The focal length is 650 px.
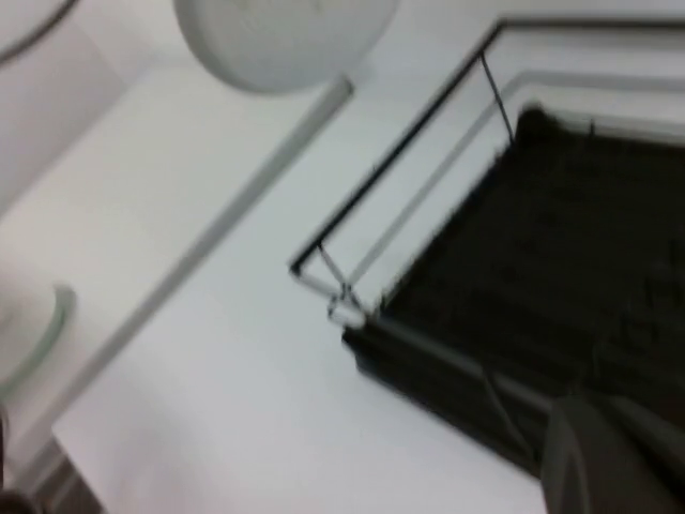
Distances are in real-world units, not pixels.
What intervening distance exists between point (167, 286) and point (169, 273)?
0.015m

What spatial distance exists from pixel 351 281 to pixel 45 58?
80.7 centimetres

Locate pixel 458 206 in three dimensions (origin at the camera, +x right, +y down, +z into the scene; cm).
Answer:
(10.7, -5.9, 58.6)

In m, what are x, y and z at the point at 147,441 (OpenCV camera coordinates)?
(-0.179, 0.158, 0.605)

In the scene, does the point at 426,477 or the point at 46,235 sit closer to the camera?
the point at 426,477

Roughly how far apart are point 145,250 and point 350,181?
28.7 cm

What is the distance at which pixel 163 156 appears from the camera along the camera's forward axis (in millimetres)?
932

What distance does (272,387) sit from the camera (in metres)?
0.568

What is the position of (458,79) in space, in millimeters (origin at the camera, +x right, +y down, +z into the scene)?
(104, -168, 572)

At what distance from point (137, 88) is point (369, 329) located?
841mm

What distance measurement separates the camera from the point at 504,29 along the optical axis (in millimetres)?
585

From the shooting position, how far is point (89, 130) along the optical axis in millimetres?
1139

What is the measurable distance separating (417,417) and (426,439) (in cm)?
1.9

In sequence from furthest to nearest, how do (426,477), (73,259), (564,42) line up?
(73,259), (564,42), (426,477)

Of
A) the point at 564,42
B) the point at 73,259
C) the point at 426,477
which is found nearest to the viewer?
the point at 426,477

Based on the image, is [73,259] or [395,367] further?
[73,259]

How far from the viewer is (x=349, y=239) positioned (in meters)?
0.634

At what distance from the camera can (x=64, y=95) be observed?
1142 mm

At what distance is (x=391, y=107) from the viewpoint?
28.38 inches

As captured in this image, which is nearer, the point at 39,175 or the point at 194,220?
the point at 194,220

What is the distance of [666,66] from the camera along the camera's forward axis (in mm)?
547

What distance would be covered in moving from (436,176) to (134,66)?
79.1 cm

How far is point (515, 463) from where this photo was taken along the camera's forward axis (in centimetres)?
41.4
